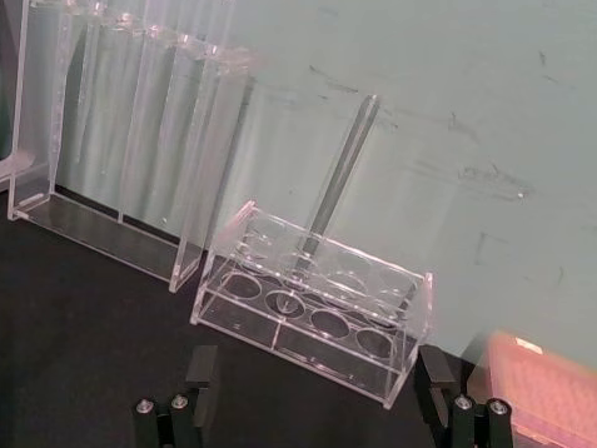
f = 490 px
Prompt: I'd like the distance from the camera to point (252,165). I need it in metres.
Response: 0.409 m.

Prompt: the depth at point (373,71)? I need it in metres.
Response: 0.353 m.

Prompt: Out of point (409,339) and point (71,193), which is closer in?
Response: Point (409,339).

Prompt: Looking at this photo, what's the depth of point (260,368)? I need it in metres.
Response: 0.344 m.

